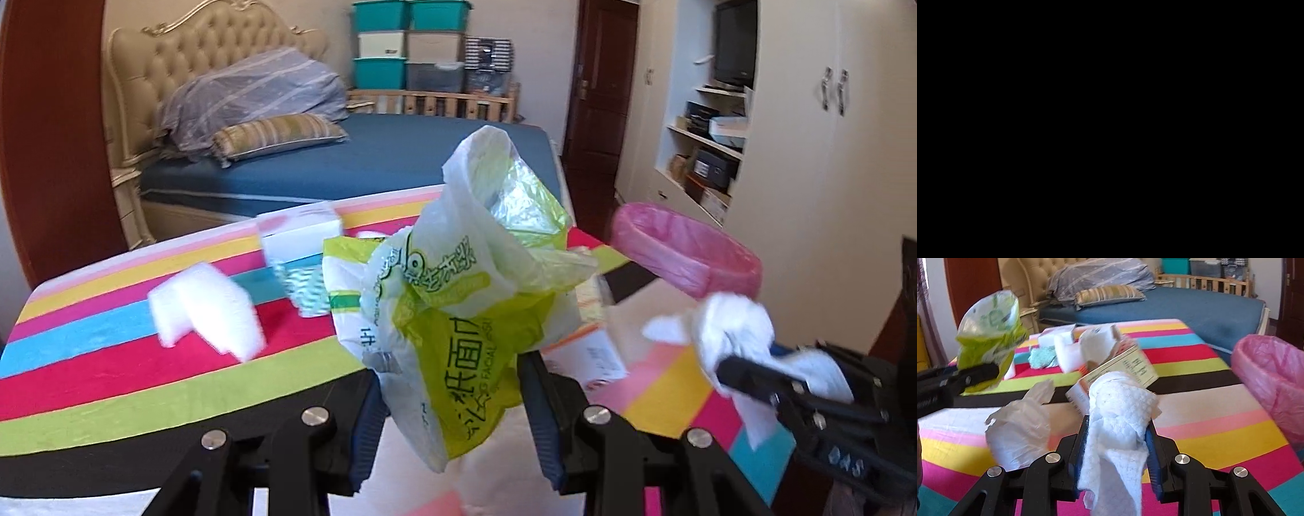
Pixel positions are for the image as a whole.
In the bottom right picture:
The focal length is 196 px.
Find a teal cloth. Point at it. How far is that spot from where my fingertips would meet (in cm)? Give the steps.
Where the fingertips would meet: pixel (1118, 428), depth ≈ 12.9 cm
Teal cloth: pixel (1042, 358), depth ≈ 36.3 cm
Forward = object depth − fingertip depth = 36.3 − 12.9 = 23.4 cm
Right of the fingertips ≈ -14.5 cm
Down from the fingertips ≈ -6.7 cm
Straight-line distance = √(forward² + right² + down²) = √(23.4² + (-14.5)² + (-6.7)²) = 28.3 cm
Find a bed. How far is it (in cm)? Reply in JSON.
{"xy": [1178, 308], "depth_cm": 123.0}
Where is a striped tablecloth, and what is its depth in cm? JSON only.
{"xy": [1210, 434], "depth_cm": 19.5}
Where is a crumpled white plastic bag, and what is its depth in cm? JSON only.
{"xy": [1020, 428], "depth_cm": 16.5}
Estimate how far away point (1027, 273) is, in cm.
177.9
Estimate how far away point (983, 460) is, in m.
0.182
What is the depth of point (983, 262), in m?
0.639
